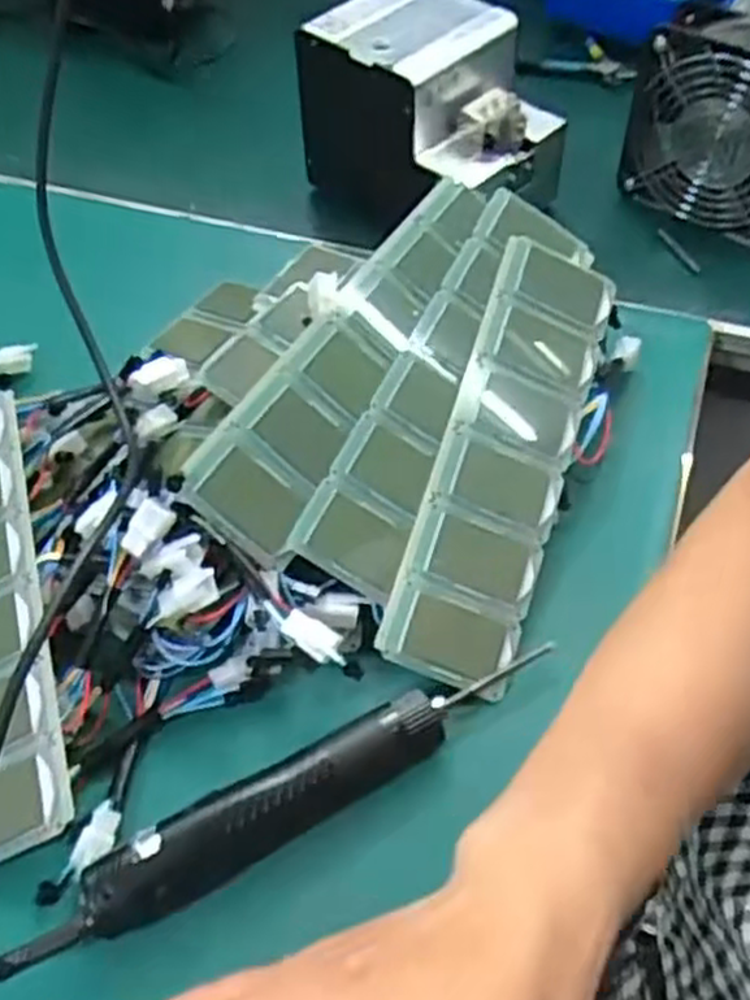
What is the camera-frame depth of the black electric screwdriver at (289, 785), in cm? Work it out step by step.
Opposite edges: (81, 916), (551, 648)
True size across the line of sight ≈ 28.5 cm
Apparent size = √((551 − 81)² + (916 − 648)²) = 541 px
Focal length ≈ 930 px
Distance = focal length × true size ÷ apparent size = 930 × 28.5 ÷ 541 = 49.0 cm
